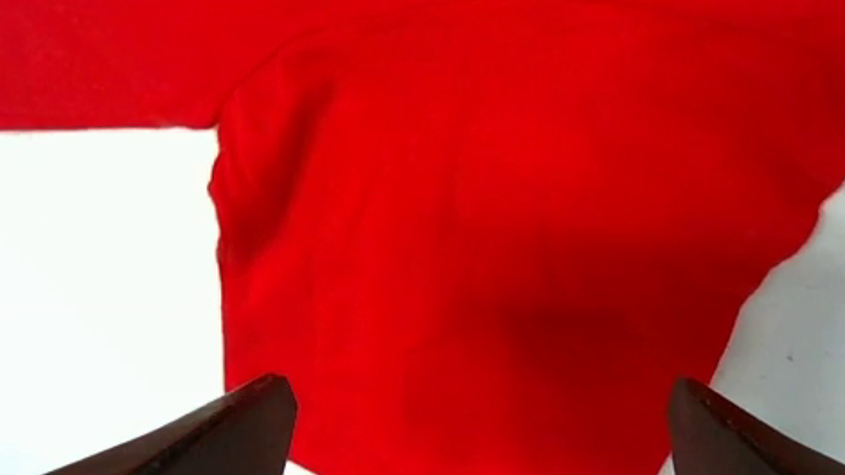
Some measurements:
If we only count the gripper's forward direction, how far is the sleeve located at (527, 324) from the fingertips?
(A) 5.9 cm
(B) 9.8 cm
A
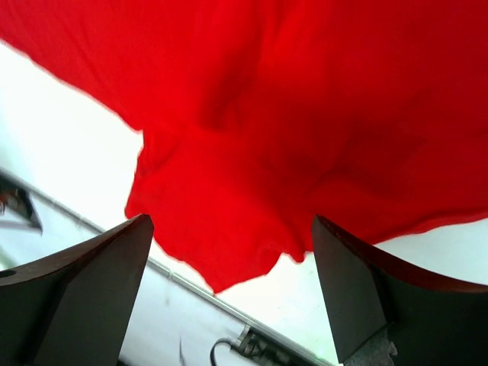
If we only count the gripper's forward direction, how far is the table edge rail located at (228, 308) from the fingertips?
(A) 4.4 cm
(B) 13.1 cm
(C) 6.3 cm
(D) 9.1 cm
A
